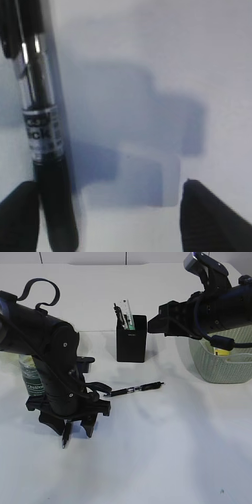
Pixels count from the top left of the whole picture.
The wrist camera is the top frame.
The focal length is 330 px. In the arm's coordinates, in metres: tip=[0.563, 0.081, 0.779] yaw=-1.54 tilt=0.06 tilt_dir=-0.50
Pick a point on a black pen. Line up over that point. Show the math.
Black pen: pixel (45, 142)
Going straight down, the gripper lands at: (109, 194)
Gap right in the image ~ -0.022 m
Gap up in the image ~ 0.026 m
Image right, in the arm's axes = (cos(yaw), sin(yaw)) = (cos(-1.54), sin(-1.54)) = (0.031, -1.000)
Image up, in the arm's axes = (-sin(yaw), cos(yaw)) = (1.000, 0.031)
Move = gap right * image right + gap up * image up = -0.022 * (0.031, -1.000) + 0.026 * (1.000, 0.031) = (0.025, 0.023) m
New position = tip + move = (0.563, 0.081) + (0.025, 0.023) = (0.588, 0.104) m
Length of the move = sqrt(0.025**2 + 0.023**2) = 0.034 m
Lined up already (within 0.02 m)? 0.034 >= 0.02, so no
